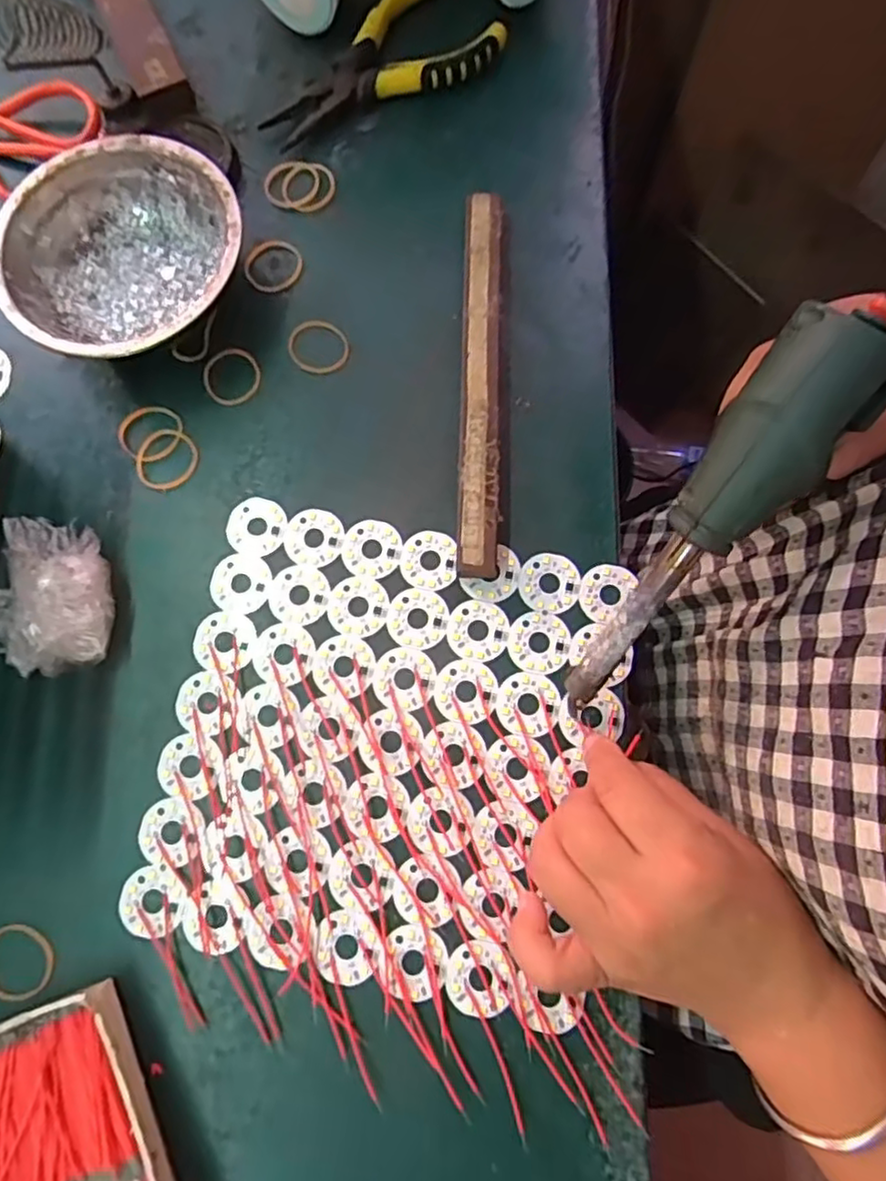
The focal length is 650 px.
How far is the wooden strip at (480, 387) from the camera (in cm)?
34.2
